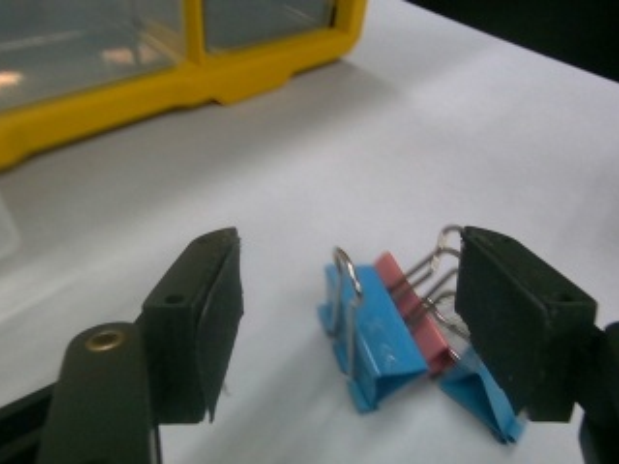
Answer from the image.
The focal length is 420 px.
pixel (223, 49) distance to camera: 9.8 in
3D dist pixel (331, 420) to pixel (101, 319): 3.4 in
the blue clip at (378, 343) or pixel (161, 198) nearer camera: the blue clip at (378, 343)
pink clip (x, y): (403, 290)
